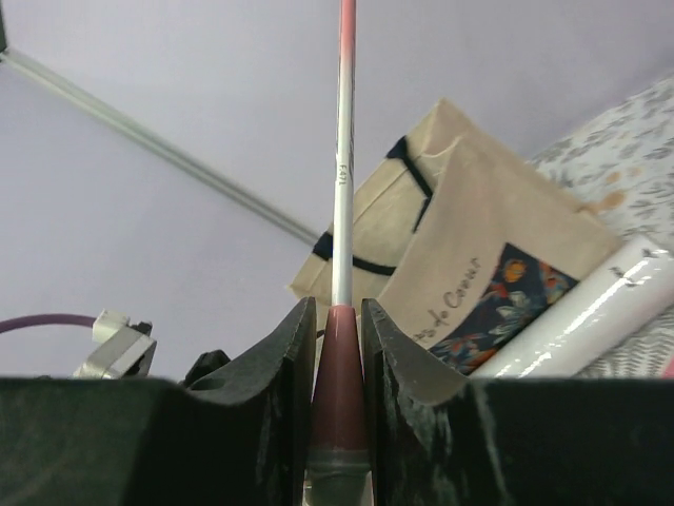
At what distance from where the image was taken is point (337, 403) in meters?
0.109

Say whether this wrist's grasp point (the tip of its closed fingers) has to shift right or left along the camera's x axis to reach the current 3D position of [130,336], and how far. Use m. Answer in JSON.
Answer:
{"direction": "left", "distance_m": 0.134}

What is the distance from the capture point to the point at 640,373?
37.9 cm

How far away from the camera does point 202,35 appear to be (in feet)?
2.299

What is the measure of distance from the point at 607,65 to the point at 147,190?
89.2 cm

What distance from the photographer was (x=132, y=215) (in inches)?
35.20

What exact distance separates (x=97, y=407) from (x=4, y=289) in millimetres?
921

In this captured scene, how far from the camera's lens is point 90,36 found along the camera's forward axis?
771 millimetres

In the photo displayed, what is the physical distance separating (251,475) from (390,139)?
2.510 feet

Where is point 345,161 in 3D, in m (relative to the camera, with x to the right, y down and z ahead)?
(0.002, -0.036, 0.155)

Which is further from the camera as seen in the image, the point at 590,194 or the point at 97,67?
the point at 97,67

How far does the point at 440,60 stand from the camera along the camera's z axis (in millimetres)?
624

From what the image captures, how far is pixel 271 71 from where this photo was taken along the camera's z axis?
2.369ft

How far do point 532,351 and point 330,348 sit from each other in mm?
369

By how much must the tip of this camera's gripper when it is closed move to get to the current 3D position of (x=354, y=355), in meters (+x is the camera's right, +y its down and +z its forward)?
(0.006, 0.010, -0.027)

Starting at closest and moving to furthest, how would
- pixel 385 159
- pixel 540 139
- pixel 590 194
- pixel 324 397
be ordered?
pixel 324 397, pixel 385 159, pixel 590 194, pixel 540 139

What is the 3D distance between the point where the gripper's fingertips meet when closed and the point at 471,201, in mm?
266

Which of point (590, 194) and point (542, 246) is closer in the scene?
point (542, 246)

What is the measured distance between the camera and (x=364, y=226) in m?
0.570

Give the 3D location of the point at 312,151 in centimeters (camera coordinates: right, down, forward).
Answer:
(-6.0, -22.0, 85.3)

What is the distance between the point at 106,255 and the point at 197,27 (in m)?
0.477

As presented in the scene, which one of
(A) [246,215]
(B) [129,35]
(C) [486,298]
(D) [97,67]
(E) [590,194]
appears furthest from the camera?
(A) [246,215]

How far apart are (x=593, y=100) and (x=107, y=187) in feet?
3.053

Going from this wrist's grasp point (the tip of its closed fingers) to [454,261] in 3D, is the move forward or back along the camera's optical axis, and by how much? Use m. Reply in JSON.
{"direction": "forward", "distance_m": 0.233}

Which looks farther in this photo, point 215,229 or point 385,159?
point 215,229

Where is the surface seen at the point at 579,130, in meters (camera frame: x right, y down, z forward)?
(0.369, -0.197, 0.631)

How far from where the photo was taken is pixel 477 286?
40.0 centimetres
